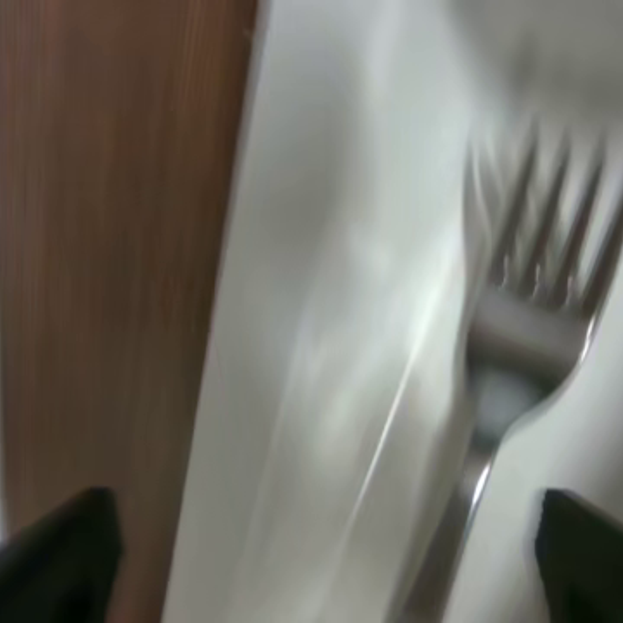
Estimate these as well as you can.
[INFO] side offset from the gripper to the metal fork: 4.8cm to the right.
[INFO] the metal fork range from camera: 12.6cm.
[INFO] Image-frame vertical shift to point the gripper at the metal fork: Up.
